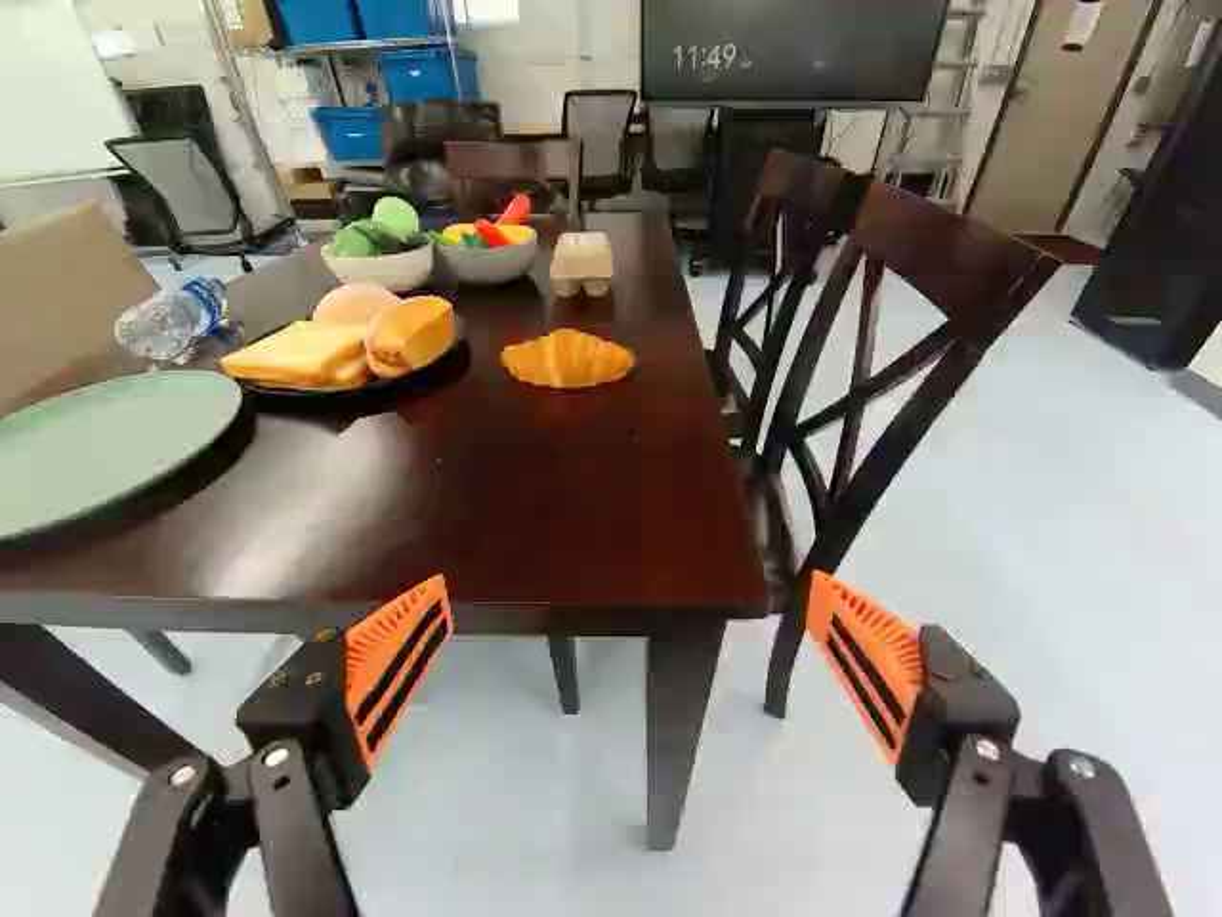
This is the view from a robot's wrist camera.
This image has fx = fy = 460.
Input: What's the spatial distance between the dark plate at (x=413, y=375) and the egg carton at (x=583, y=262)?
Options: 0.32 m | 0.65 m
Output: 0.32 m
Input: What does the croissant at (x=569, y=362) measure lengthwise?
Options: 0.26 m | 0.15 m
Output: 0.15 m
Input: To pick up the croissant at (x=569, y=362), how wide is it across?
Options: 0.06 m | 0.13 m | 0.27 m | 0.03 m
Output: 0.06 m
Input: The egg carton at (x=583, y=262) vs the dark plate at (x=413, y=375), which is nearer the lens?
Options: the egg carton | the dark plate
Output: the dark plate
